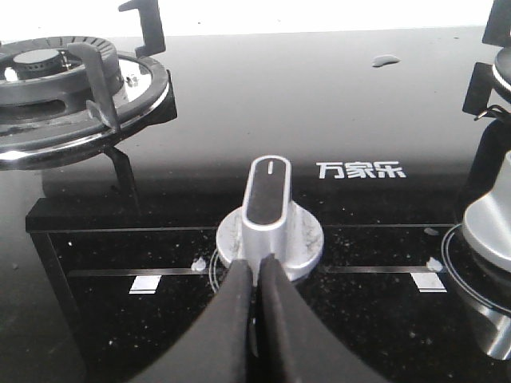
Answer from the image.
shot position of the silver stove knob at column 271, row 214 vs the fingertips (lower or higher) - higher
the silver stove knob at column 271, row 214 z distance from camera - 0.13 metres
